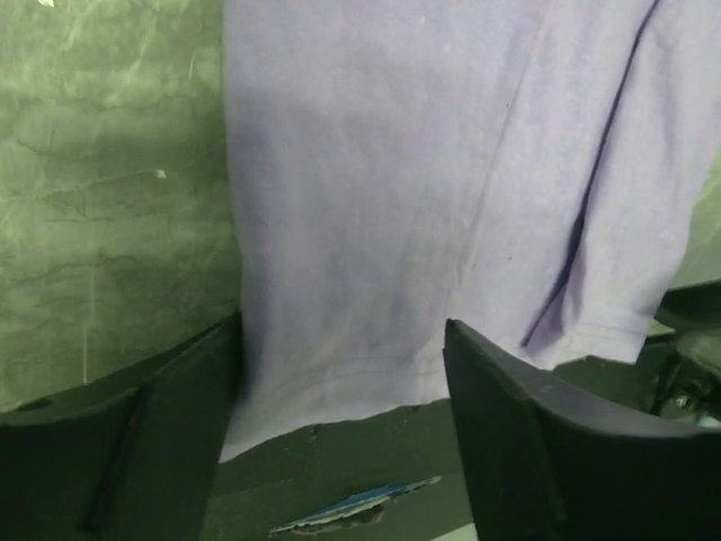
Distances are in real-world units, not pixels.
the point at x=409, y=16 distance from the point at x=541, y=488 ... 13.2 cm
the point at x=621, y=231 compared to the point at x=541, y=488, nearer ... The point at x=541, y=488
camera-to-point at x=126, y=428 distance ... 7.7 cm
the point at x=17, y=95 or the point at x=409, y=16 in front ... The point at x=17, y=95
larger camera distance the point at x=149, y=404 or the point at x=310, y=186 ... The point at x=310, y=186
